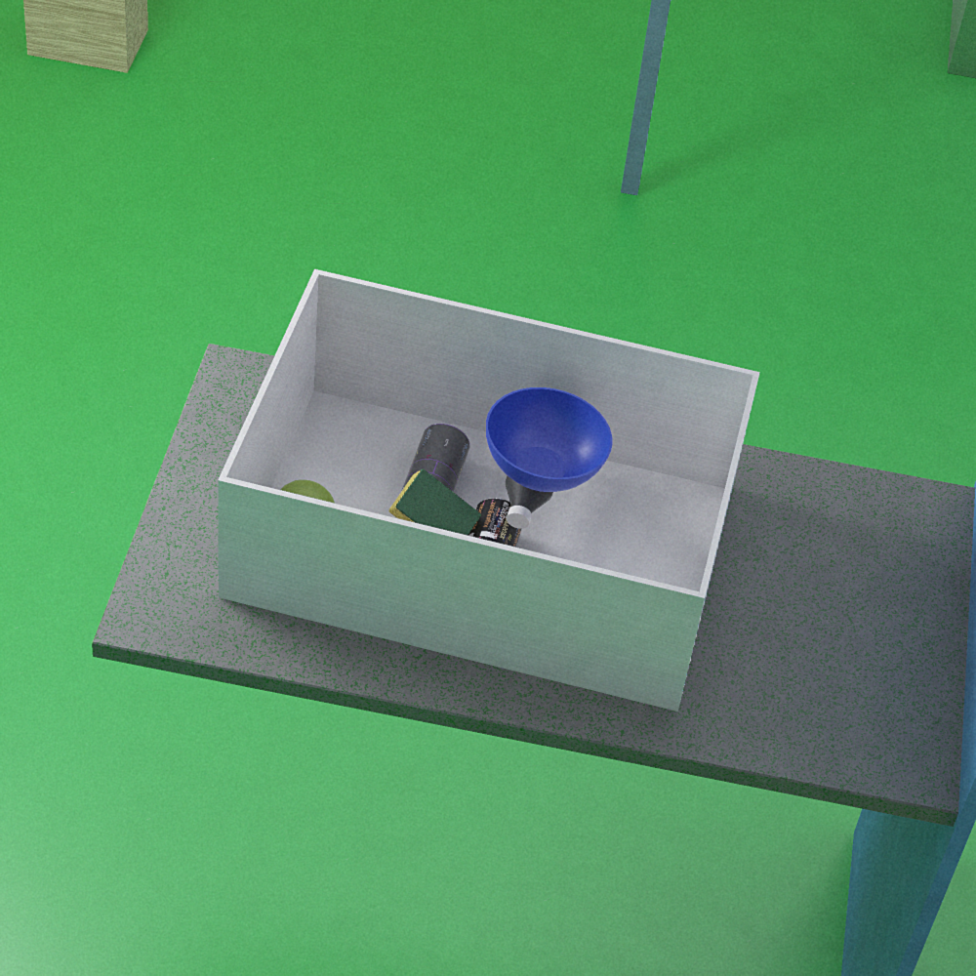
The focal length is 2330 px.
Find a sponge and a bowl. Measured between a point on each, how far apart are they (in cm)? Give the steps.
Sponge: at (433, 506), depth: about 297.8 cm
Bowl: at (548, 438), depth: about 303.4 cm
Offset in the image plane: about 17.1 cm
Depth offset = 303.4 - 297.8 = 5.6 cm
Distance = sqrt(offset in the image plane^2 + depth offset^2) = sqrt(17.1^2 + 5.6^2) = 18.0 cm
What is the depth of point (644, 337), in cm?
461.4
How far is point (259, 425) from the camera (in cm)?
292.9
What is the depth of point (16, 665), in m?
3.935
